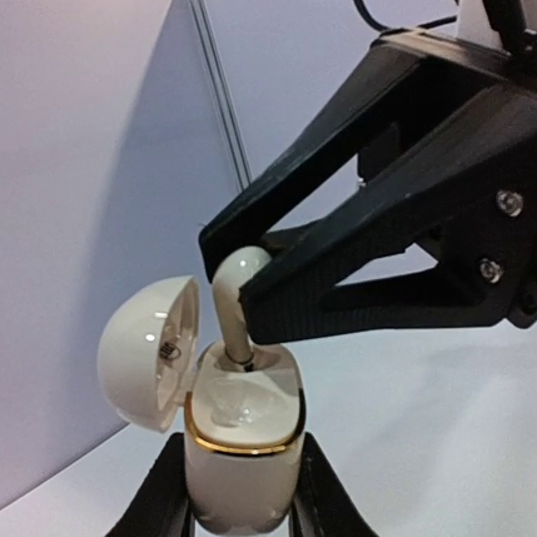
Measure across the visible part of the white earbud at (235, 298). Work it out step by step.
Actual span ≈ 2.4 cm
Opposite edges: (226, 357), (244, 248)
Span in the image = √((244 - 226)² + (357 - 248)²) = 110 px
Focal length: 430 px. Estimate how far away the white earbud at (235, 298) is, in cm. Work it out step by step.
Depth = focal length × actual span / span in the image = 430 × 2.4 / 110 = 9.4 cm
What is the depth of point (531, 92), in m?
0.08
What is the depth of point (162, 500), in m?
0.06
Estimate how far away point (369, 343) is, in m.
0.78
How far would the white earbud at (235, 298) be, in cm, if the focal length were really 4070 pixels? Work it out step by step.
Depth = focal length × actual span / span in the image = 4070 × 2.4 / 110 = 88.8 cm
